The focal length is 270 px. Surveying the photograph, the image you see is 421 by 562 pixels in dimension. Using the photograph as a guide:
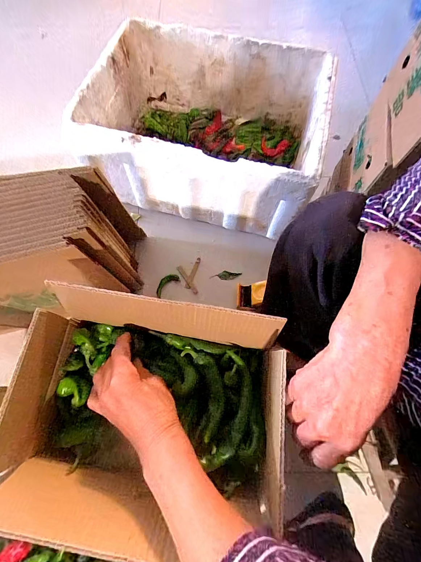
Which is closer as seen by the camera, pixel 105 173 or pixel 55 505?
pixel 55 505

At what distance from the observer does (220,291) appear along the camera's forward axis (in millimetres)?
710

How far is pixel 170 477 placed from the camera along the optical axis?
245mm

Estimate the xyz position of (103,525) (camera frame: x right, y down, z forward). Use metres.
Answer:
(-0.101, 0.232, 0.259)

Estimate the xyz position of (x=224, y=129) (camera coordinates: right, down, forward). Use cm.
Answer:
(3.8, -41.7, 75.0)

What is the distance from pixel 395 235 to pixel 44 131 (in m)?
1.424

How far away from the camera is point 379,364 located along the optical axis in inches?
9.01

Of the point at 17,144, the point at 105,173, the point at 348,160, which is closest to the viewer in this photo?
the point at 348,160

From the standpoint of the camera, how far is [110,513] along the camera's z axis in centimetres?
27.3

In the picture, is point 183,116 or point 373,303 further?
point 183,116

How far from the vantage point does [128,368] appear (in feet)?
1.012

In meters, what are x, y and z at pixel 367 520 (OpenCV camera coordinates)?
(0.317, 0.484, 0.550)

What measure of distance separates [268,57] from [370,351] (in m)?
0.652

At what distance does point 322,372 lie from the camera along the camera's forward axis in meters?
0.250

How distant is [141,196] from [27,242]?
40.4 cm

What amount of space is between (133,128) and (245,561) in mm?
895

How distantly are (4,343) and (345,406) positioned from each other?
76.7 cm

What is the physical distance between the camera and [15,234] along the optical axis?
345 mm

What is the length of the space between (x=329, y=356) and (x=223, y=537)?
0.165 meters

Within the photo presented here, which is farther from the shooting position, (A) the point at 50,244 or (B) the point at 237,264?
(B) the point at 237,264

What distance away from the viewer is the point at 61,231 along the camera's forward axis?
1.138ft

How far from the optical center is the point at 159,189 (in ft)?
2.159

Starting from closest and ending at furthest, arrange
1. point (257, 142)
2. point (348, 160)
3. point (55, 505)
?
point (55, 505)
point (348, 160)
point (257, 142)
